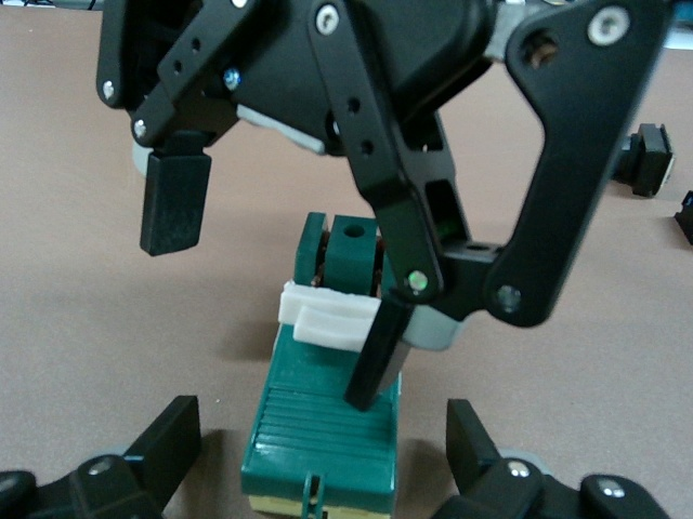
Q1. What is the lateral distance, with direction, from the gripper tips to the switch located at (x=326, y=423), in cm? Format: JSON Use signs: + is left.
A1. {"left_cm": -0.4}

